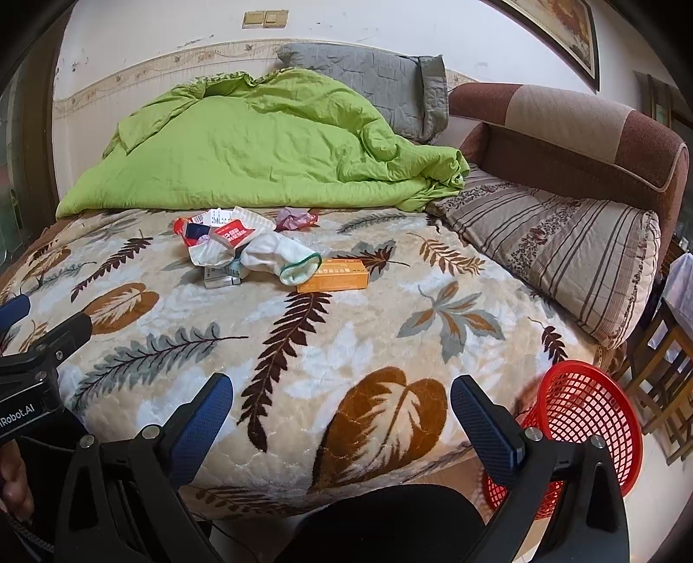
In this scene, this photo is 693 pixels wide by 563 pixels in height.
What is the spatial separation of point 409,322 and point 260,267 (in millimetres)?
203

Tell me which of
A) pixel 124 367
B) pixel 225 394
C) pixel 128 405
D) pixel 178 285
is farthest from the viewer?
pixel 178 285

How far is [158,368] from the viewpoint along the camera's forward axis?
8.58 inches

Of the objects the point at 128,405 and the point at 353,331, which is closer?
the point at 128,405

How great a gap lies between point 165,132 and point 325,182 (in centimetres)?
52.0

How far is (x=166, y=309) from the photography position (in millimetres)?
286

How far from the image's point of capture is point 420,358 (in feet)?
0.901

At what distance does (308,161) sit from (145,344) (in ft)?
2.054

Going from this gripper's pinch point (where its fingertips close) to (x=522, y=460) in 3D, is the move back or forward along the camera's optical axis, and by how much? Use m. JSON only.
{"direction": "back", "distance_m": 0.074}

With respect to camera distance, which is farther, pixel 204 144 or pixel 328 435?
pixel 204 144

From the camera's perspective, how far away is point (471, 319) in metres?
0.332

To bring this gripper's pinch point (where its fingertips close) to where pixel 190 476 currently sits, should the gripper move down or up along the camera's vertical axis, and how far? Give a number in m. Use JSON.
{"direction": "down", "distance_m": 0.023}

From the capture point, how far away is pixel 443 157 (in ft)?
1.906

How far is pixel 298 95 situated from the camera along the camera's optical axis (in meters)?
0.652

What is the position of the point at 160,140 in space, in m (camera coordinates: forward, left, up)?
(0.525, 0.518, 0.455)

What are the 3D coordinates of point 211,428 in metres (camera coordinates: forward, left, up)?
(0.085, 0.050, -0.050)

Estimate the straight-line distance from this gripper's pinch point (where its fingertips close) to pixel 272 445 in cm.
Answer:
12.3

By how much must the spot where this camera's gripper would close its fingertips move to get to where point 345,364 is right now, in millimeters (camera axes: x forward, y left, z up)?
(130, -3, -28)

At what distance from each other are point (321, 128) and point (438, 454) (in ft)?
2.697

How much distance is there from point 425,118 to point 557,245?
0.697 meters

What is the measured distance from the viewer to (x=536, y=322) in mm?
330

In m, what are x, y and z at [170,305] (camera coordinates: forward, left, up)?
(0.295, 0.223, -0.007)

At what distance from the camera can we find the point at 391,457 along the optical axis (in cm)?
20.9

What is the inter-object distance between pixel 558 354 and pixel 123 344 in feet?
1.883

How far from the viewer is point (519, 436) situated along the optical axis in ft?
0.205

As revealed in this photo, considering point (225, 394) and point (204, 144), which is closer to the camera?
point (225, 394)

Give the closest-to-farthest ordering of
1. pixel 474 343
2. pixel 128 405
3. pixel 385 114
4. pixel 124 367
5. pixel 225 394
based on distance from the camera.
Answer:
pixel 225 394, pixel 128 405, pixel 124 367, pixel 474 343, pixel 385 114
